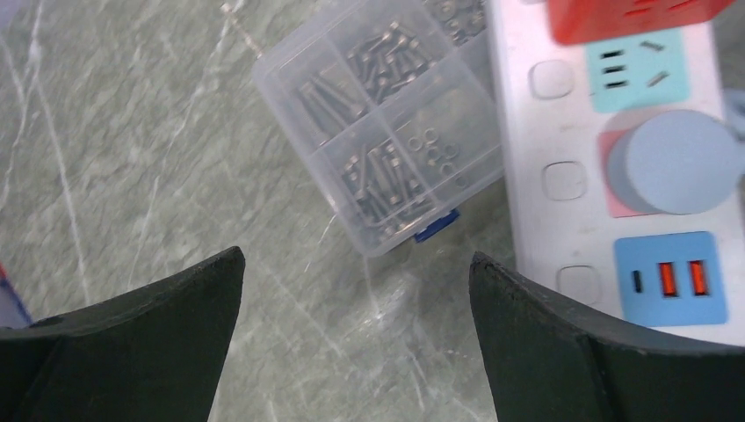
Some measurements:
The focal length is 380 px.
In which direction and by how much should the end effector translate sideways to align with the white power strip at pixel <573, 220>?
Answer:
Probably 86 mm to the right.
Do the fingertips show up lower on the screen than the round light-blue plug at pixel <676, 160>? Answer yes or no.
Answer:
Yes.
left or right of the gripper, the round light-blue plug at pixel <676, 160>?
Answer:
The round light-blue plug at pixel <676, 160>? right.
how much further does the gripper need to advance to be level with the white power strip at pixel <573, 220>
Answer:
12 mm ahead.
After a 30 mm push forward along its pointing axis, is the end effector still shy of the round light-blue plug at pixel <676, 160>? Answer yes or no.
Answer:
No
